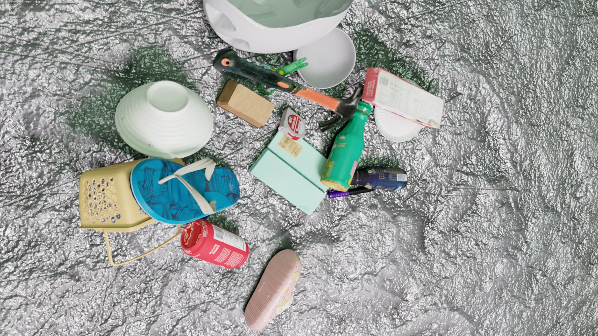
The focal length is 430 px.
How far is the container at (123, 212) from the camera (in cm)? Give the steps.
Edges: (101, 167), (144, 256)
Physical span ~ 17.9 cm
Apparent span = sqrt((144 - 101)**2 + (256 - 167)**2) = 99 px
Distance from the camera = focal length * physical span / apparent span = 430 * 17.9 / 99 = 77.7 cm
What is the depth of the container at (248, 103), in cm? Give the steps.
Edges: (221, 90), (268, 117)
Physical span ~ 11.4 cm
Apparent span = sqrt((268 - 221)**2 + (117 - 90)**2) = 54 px
Distance from the camera = focal length * physical span / apparent span = 430 * 11.4 / 54 = 90.8 cm
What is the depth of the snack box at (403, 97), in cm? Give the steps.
Edges: (364, 81), (443, 113)
Physical span ~ 19.6 cm
Apparent span = sqrt((443 - 364)**2 + (113 - 81)**2) = 85 px
Distance from the camera = focal length * physical span / apparent span = 430 * 19.6 / 85 = 99.2 cm
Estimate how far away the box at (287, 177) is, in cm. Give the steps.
Edges: (262, 150), (325, 195)
Physical span ~ 17.6 cm
Apparent span = sqrt((325 - 262)**2 + (195 - 150)**2) = 77 px
Distance from the camera = focal length * physical span / apparent span = 430 * 17.6 / 77 = 98.3 cm
